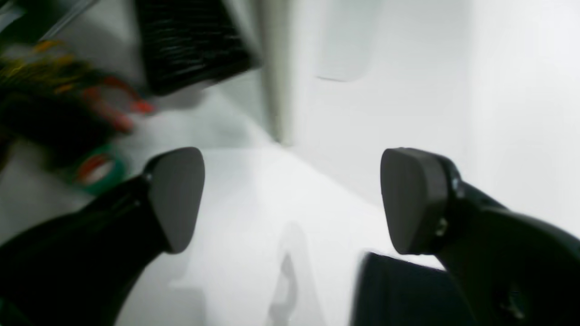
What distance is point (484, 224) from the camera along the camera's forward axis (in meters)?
0.059

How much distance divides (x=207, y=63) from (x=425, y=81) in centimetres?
26.8

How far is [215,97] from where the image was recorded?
323 millimetres

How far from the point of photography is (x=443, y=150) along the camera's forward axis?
24.9 centimetres

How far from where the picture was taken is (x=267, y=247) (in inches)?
9.15

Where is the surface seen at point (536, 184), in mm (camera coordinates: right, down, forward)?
(227, 20, 219)

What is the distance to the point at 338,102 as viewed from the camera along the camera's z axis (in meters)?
0.298

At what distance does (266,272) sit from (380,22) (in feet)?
1.204

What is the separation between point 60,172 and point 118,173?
4.03 inches

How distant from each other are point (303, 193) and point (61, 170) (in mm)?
306

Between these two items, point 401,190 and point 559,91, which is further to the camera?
point 559,91

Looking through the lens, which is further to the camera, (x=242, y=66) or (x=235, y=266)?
(x=242, y=66)

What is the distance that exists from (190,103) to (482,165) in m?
0.339

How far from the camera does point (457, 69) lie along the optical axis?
29.7 cm

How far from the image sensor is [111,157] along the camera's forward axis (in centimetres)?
28.3

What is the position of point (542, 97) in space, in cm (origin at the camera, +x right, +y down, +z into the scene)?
(27.6, -7.2, 26.1)

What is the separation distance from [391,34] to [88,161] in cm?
41.5

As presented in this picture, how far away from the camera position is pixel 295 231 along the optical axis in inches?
9.24

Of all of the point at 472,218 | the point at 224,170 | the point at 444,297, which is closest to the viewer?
the point at 472,218

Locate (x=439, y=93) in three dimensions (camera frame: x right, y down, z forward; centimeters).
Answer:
(17.5, -8.1, 28.5)

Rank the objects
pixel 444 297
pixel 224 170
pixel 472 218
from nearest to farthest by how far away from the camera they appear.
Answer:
pixel 472 218
pixel 444 297
pixel 224 170

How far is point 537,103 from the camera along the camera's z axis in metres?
0.259
